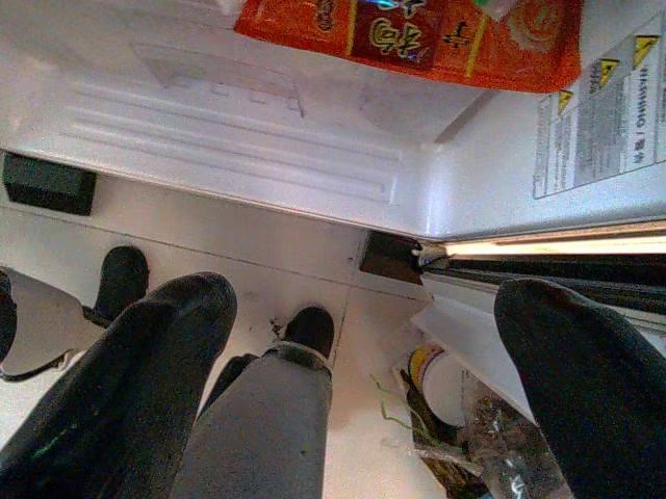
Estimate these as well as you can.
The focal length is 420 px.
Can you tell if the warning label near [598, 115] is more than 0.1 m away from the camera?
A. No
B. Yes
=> B. Yes
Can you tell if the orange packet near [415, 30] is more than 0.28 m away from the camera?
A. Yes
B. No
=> B. No
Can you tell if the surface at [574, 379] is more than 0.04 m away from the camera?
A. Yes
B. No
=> A. Yes
